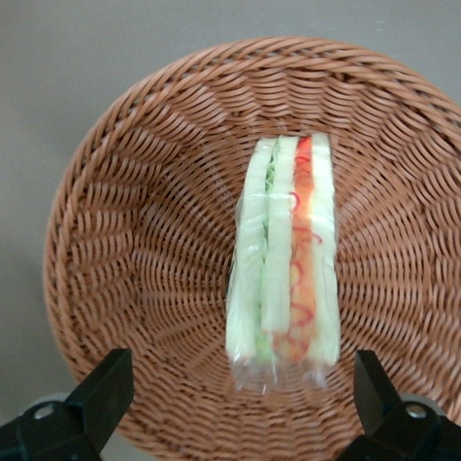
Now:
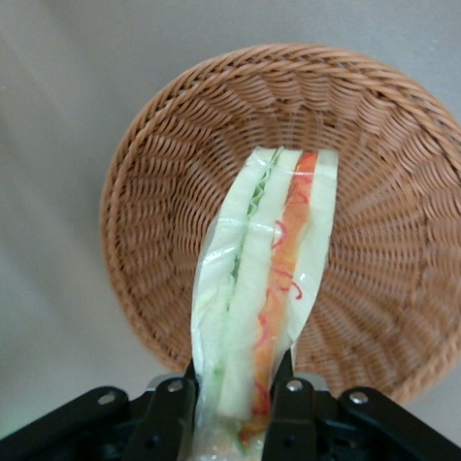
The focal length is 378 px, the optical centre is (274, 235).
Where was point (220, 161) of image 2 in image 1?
[179, 199]
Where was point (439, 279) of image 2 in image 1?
[456, 268]
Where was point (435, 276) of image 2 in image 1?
[451, 266]
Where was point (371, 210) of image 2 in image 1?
[362, 211]
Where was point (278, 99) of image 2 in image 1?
[230, 114]
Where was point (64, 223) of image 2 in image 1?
[2, 322]
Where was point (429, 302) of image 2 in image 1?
[453, 298]
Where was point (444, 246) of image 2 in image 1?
[453, 230]
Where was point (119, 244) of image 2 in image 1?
[77, 326]
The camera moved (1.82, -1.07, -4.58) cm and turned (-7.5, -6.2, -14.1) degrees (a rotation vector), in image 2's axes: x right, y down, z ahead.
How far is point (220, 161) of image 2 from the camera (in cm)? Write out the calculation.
Match in image 1: (179, 199)
Lens distortion: small
Corrected for the turn = (179, 199) rotated by (7.5, 6.2, 14.1) degrees = (237, 132)
Parallax in y = 132 - 161 = -29 px
Pixels from centre = 132 - 235 = -103 px
Depth = (focal length × move down - pixels from centre × move ahead) / parallax = (378 × (-1.07) - (-103) × (-4.58)) / (-29) = (-404.46 - 471.74) / (-29) = -876.2 / (-29) = 30.2 cm
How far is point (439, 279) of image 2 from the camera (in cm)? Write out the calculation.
Match in image 1: (456, 268)
Lens distortion: small
Corrected for the turn = (456, 268) rotated by (7.5, 6.2, 14.1) degrees = (498, 270)
Parallax in x = 498 - 439 = 59 px
Pixels from centre = 498 - 274 = 224 px
Depth = (focal length × move right - pixels from centre × move ahead) / parallax = (378 × 1.82 - 224 × (-4.58)) / 59 = (687.96 - (-1025.92)) / 59 = 1713.88 / 59 = 29.0 cm
